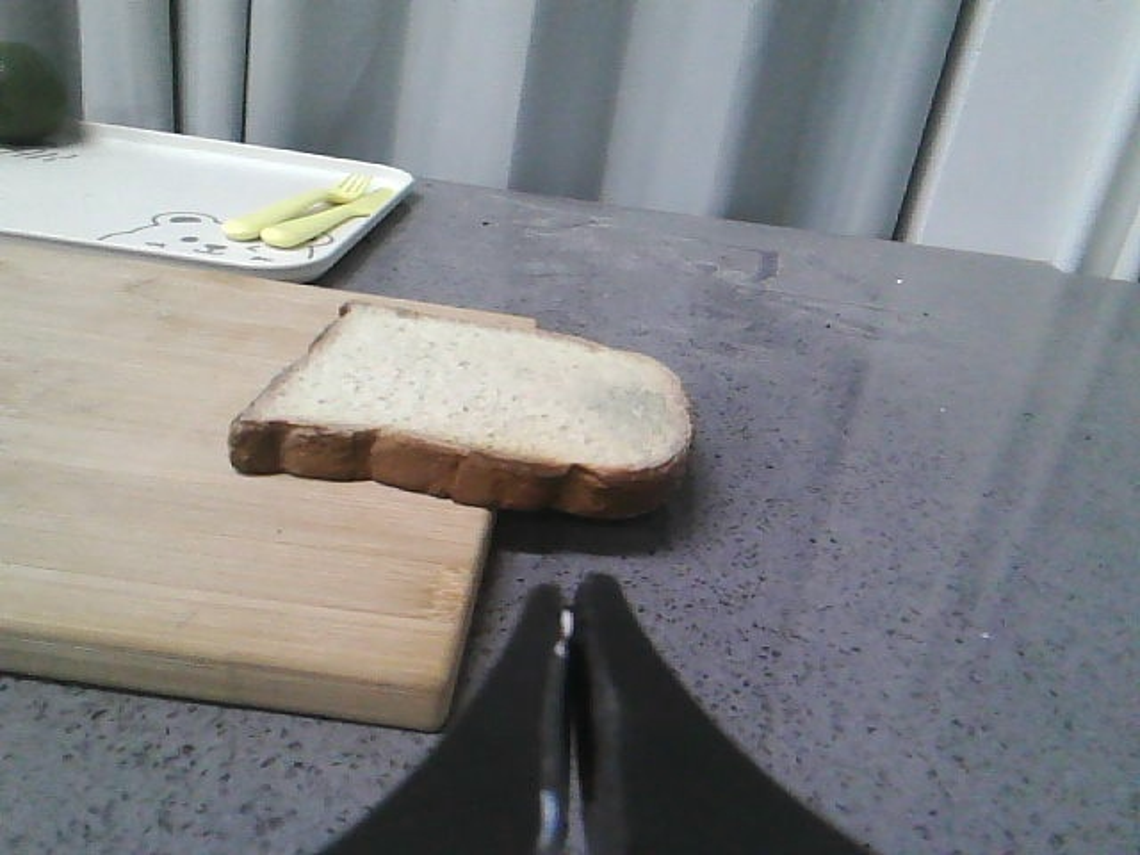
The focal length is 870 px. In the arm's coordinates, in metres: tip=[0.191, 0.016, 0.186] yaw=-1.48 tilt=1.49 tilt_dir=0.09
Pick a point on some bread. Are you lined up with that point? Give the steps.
Bread: at (492, 417)
Going straight down, the gripper lands: below the image
Gap right in the image ≈ -0.024 m
Gap up in the image ≈ 0.158 m
Image right, in the arm's axes = (cos(yaw), sin(yaw)) = (cos(-1.48), sin(-1.48)) = (0.091, -0.996)
Image up, in the arm's axes = (-sin(yaw), cos(yaw)) = (0.996, 0.091)
Move = gap right * image right + gap up * image up = -0.024 * (0.091, -0.996) + 0.158 * (0.996, 0.091) = (0.155, 0.038) m
Target = tip + move = (0.191, 0.016) + (0.155, 0.038) = (0.346, 0.054) m
Distance to move = sqrt(0.155^2 + 0.038^2) = 0.160 m
Lined up (within 0.02 m)? 0.160 >= 0.02, so no
